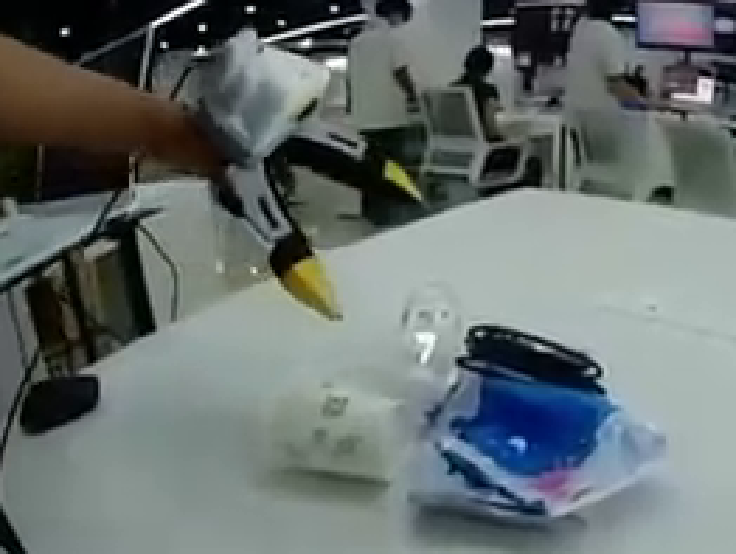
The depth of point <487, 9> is 596cm.
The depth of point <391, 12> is 379cm.
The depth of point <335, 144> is 46cm.
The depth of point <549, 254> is 81cm.
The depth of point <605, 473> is 29cm.
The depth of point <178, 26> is 651cm.
